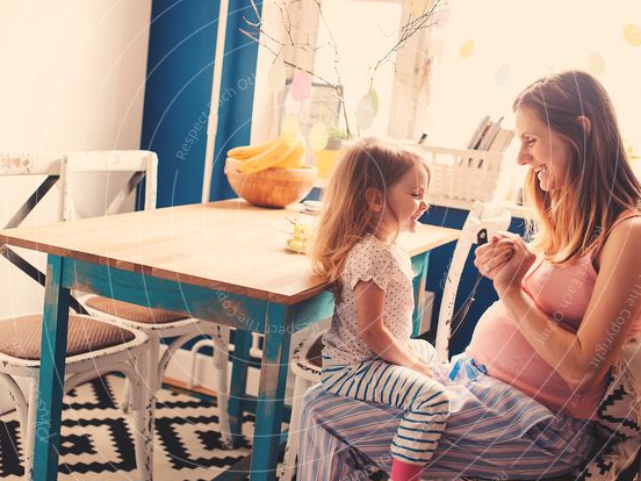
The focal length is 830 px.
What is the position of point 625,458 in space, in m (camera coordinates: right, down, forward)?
(0.44, 0.32, 1.20)

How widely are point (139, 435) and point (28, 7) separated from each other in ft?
3.54

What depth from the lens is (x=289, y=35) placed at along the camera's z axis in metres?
2.44

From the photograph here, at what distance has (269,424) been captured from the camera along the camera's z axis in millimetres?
1276

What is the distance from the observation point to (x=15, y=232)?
4.56 feet

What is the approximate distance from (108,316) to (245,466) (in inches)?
18.5

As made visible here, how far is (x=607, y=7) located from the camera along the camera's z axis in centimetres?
218

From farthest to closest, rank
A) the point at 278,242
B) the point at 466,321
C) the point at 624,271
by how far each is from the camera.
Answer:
the point at 466,321, the point at 278,242, the point at 624,271

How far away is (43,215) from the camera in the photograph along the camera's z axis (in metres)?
2.23

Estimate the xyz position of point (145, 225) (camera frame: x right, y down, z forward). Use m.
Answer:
(-0.35, -0.03, 1.63)

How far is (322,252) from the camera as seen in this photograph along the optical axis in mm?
1366

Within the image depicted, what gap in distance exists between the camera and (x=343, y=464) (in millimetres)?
1288

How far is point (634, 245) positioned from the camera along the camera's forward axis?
1.13m

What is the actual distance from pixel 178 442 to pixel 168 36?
3.86ft

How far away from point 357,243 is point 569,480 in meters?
0.48

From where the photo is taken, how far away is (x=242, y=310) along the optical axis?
1.26 m

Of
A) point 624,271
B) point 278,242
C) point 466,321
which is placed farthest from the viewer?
point 466,321

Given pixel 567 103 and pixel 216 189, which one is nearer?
pixel 567 103

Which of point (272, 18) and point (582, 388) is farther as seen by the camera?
point (272, 18)

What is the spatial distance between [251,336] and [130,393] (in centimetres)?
37

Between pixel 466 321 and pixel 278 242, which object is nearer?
pixel 278 242

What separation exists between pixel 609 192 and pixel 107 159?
125 centimetres

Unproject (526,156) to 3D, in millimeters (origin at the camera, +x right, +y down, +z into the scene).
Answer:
(314, -128, 1260)
